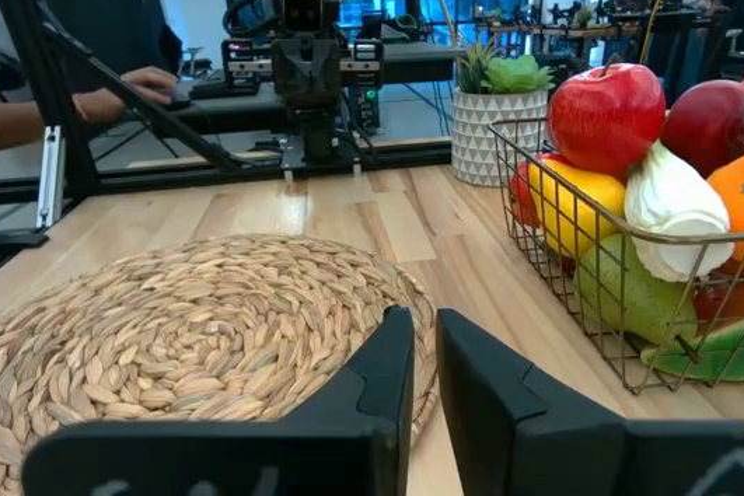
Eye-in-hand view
The red apple at x=608, y=108 — how wide is it in reality?
Answer:
3 inches.
How much is the distance from the red apple at x=608, y=108 to the green pear at x=652, y=297?
Answer:
5 inches.
If I'm looking through this camera, how far away is the red apple at x=608, y=108?
Answer:
13 inches.
How far is the green pear at x=652, y=297 from where the picture was taken?
Answer:
11 inches.
